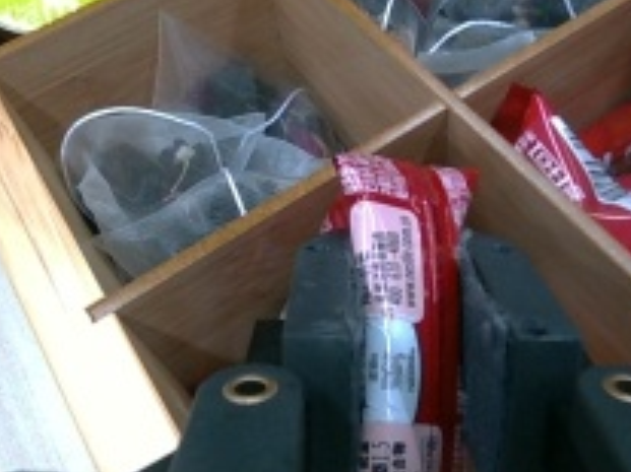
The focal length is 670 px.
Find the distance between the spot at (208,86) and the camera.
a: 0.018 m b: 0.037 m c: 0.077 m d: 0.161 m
d: 0.161 m
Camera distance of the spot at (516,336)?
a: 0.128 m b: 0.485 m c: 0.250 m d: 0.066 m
d: 0.066 m
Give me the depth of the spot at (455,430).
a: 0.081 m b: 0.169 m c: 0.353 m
a: 0.081 m
